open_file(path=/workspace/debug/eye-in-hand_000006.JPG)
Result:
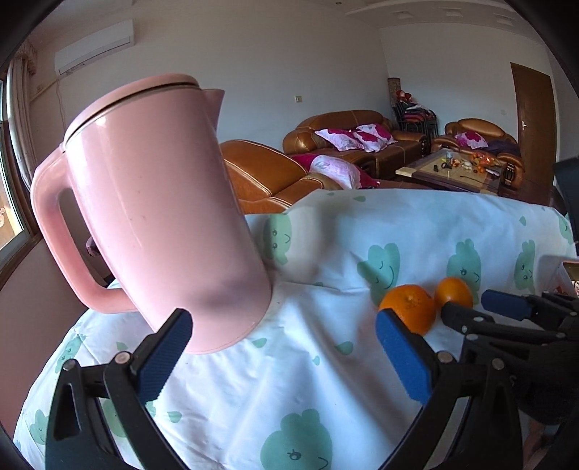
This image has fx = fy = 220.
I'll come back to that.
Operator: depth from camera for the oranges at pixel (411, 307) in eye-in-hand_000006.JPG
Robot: Its depth is about 13.6 centimetres.
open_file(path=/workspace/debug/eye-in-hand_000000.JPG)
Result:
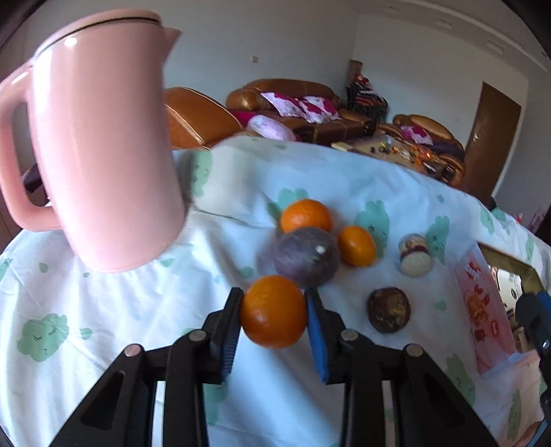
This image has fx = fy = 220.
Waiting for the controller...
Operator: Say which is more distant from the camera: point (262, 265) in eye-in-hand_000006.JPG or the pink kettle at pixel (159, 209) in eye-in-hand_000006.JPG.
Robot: Point (262, 265) in eye-in-hand_000006.JPG is more distant.
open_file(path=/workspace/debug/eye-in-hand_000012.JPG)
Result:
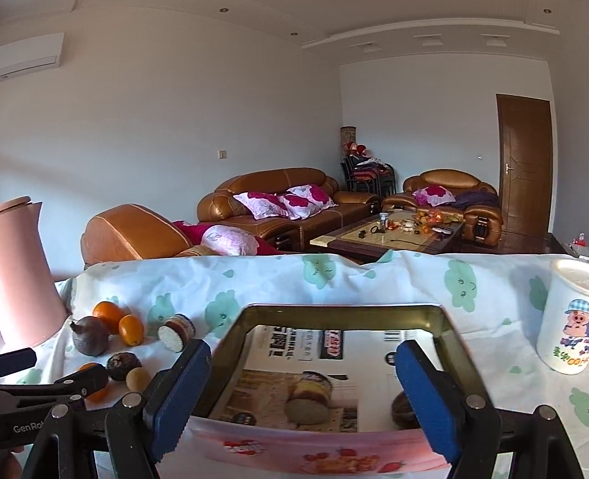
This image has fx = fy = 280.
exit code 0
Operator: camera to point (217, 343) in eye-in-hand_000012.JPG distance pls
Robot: That's 27.7 centimetres.
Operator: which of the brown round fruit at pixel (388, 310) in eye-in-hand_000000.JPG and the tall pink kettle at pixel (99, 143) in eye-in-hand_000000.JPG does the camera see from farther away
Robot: It would be the brown round fruit.
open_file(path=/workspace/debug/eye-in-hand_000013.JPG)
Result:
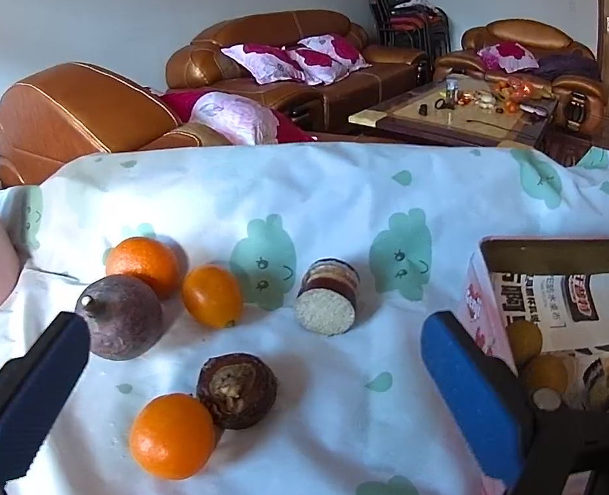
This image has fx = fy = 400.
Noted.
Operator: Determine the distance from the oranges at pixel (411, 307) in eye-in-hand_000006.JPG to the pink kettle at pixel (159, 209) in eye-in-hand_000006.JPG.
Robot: Looks like 18.1 centimetres.
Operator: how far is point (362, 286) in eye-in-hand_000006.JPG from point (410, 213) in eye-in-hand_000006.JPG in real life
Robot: Around 9.1 centimetres.
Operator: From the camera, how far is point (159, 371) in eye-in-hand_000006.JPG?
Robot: Roughly 6.8 centimetres from the viewpoint.
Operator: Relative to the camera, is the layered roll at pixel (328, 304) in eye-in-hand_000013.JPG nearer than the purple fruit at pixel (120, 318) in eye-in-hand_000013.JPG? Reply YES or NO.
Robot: NO
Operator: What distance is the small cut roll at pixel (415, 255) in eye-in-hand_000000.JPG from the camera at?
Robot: Around 18.0 centimetres.
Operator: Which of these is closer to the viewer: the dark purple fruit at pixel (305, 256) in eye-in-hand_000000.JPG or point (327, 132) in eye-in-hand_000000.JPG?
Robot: The dark purple fruit at pixel (305, 256) in eye-in-hand_000000.JPG.
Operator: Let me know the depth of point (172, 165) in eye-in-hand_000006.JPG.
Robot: About 11.7 centimetres from the camera.
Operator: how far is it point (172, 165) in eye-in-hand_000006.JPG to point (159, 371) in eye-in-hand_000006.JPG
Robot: ~11.2 centimetres
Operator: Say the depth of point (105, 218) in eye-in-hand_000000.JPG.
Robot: Close to 13.7 centimetres.
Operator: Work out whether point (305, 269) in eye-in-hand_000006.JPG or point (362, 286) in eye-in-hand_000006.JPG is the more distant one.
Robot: Point (305, 269) in eye-in-hand_000006.JPG, it's more distant.
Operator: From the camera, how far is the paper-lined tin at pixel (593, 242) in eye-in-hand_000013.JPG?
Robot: Depth: 21.1 centimetres.
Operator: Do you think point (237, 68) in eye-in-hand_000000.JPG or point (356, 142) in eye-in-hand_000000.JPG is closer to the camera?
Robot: Point (356, 142) in eye-in-hand_000000.JPG.
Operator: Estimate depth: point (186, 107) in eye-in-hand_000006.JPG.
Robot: Its depth is about 11.2 centimetres.
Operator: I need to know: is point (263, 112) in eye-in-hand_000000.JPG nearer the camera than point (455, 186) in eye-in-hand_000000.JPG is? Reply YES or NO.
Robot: YES
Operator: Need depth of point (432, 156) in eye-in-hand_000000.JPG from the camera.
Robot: About 179.5 centimetres from the camera.
